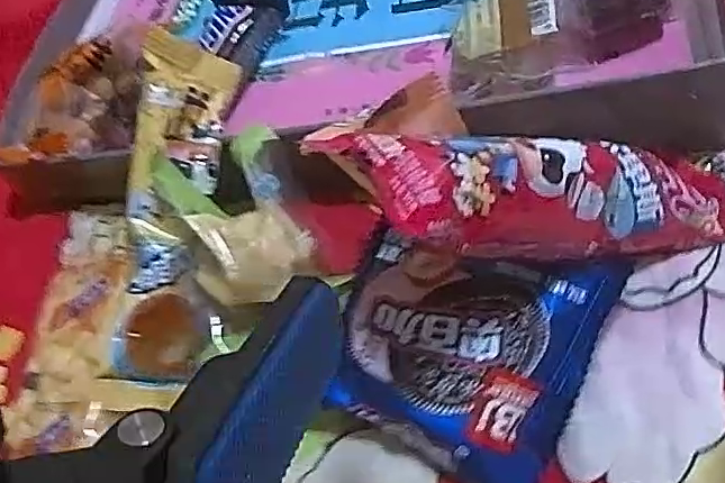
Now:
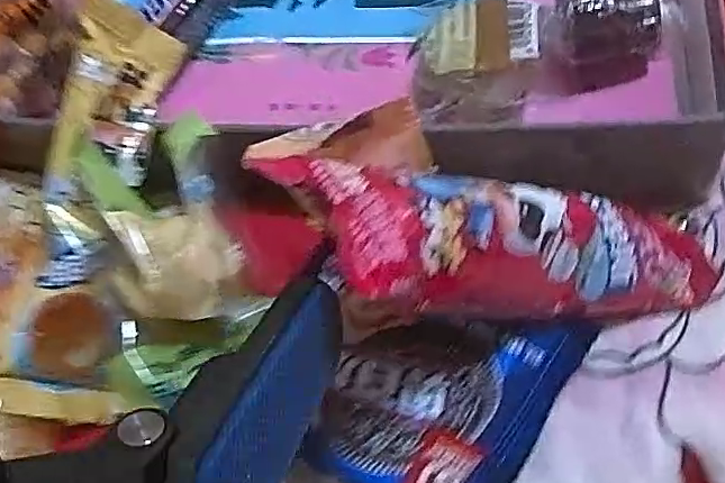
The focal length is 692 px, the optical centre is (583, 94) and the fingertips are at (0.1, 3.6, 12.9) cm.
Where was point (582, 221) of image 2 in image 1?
[602, 164]
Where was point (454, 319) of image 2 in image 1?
[499, 265]
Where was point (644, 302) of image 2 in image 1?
[675, 238]
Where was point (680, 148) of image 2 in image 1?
[694, 96]
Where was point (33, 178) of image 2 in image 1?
[115, 207]
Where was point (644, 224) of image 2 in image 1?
[667, 166]
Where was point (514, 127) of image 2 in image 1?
[540, 94]
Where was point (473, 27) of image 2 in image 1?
[497, 14]
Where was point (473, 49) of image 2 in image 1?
[499, 33]
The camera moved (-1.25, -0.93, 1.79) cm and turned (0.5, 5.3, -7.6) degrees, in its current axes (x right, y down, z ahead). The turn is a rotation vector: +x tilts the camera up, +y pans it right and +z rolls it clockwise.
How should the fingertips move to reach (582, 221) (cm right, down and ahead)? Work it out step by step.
In image 1: (602, 164)
Lens distortion: small
Without the rotation = (602, 164) rotated by (-0.5, -5.3, 7.6) degrees = (528, 168)
Shift in x = 528 − 582 = -54 px
Pixels from centre = 528 − 583 = -55 px
Depth = (focal length × move right − pixels from centre × move ahead) / shift = (692 × (-1.25) − (-55) × 1.79) / (-54) = (-865 − (-98.45)) / (-54) = -766.55 / (-54) = 14.2 cm
Right of the camera = (x − centre x) × depth / focal length = (582 − 583) × 14.2 / 692 = 0.0 cm
Down from the camera = (y − centre y) × depth / focal length = (221 − 94) × 14.2 / 692 = 2.6 cm
From the fingertips = (right, down, depth) − fingertips = (0.0, 2.6, 14.2) − (0.1, 3.6, 12.9) = (-0.1, -1.0, 1.3) cm
Would closing now pinch that exact spot? maybe
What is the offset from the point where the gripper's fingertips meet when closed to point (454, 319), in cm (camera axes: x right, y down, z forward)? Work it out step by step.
In image 1: (499, 265)
Lens distortion: too large to triangulate
Estimated depth ≈ 14.8 cm
Right of the camera ≈ -2.9 cm
Down from the camera ≈ 5.1 cm
From the fingertips = (right, down, depth) − fingertips = (-2.9, 5.1, 14.8) − (0.1, 3.6, 12.9) = (-3.0, 1.5, 1.9) cm
Would closing now pinch that exact spot? no
